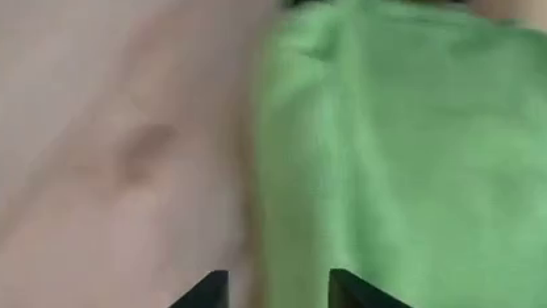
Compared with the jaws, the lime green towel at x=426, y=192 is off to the right.
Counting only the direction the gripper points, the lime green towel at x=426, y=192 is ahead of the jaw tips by 97 mm.
